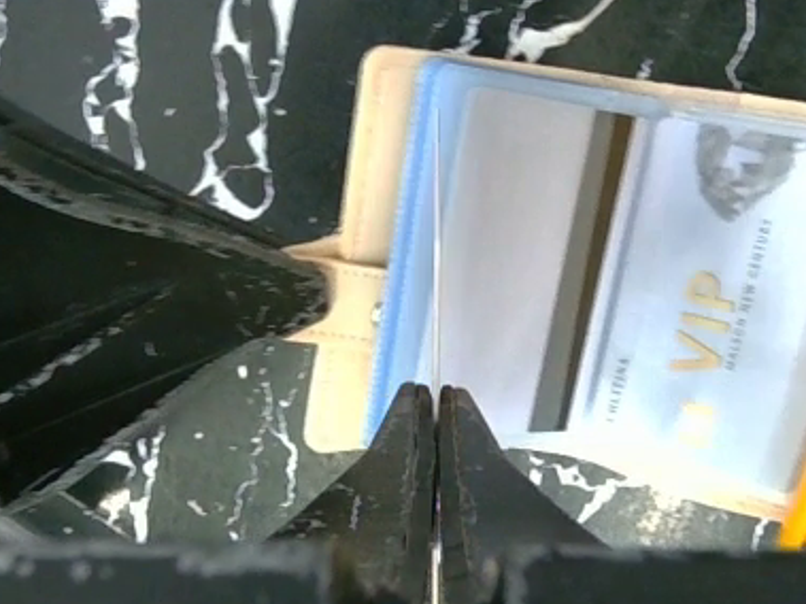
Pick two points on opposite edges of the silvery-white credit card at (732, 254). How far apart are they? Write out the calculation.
Physical size ≈ 8.8 cm
Edge pixels: (679, 458), (767, 123)
Size in the image = sqrt((767 - 679)^2 + (458 - 123)^2) = 346 px
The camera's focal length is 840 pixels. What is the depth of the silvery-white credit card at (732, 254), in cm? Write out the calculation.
Depth = focal length * physical size / size in the image = 840 * 8.8 / 346 = 21.4 cm
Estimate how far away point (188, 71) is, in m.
0.26
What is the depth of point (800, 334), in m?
0.20
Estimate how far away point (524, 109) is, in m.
0.20
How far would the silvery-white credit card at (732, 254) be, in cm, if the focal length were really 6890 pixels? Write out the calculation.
Depth = focal length * physical size / size in the image = 6890 * 8.8 / 346 = 175.2 cm
